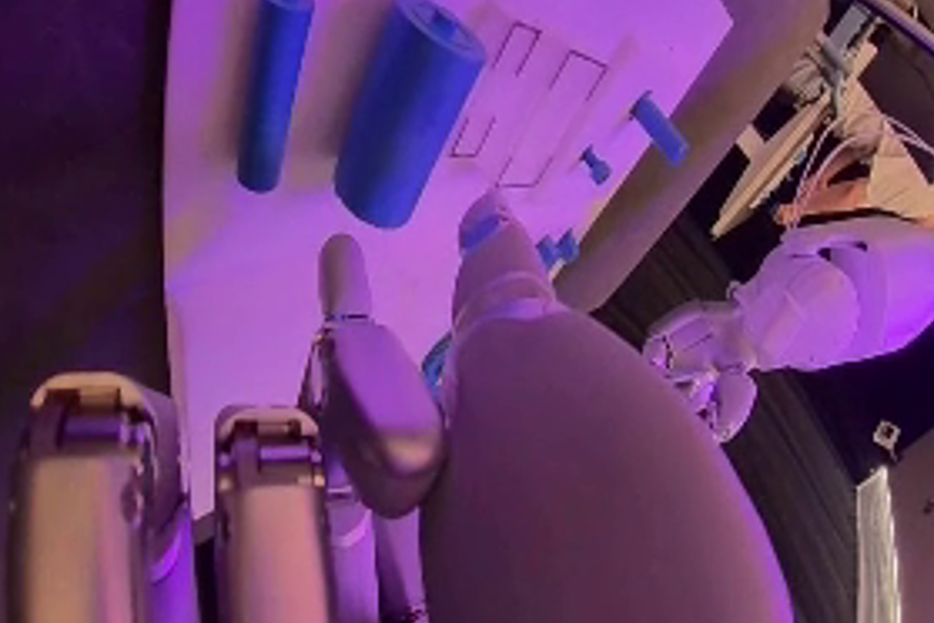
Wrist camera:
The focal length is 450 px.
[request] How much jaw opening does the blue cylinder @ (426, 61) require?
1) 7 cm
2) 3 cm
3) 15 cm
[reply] 2
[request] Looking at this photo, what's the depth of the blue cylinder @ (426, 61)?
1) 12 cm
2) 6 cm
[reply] 1
